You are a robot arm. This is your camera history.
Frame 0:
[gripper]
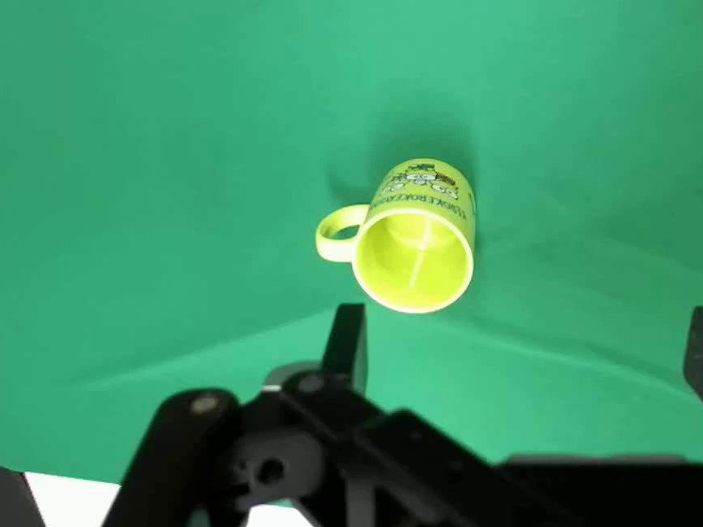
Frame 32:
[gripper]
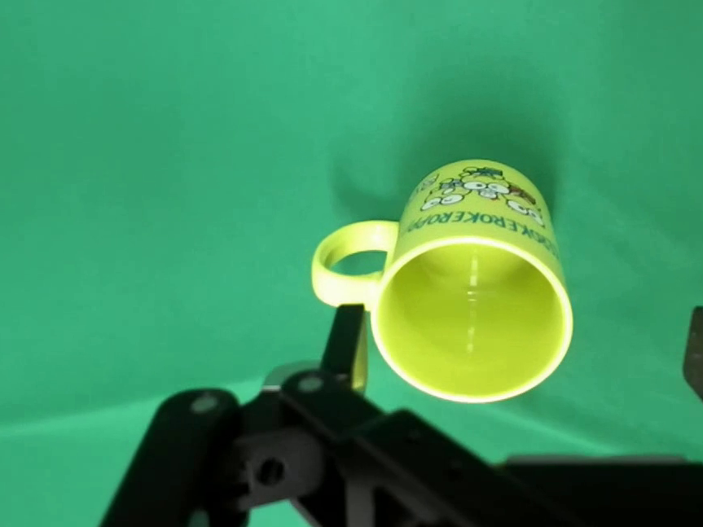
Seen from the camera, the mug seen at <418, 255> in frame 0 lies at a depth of 47.7 cm.
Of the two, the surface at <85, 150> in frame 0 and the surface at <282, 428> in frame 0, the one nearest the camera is the surface at <282, 428> in frame 0.
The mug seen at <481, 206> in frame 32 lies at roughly 25.9 cm from the camera.
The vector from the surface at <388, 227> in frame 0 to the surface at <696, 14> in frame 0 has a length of 26.7 cm.
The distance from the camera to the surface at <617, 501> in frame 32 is 8.4 cm.
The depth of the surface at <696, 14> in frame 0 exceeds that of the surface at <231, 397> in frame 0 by 26.6 cm.
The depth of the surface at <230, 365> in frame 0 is 63.7 cm.
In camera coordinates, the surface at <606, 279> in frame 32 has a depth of 33.1 cm.
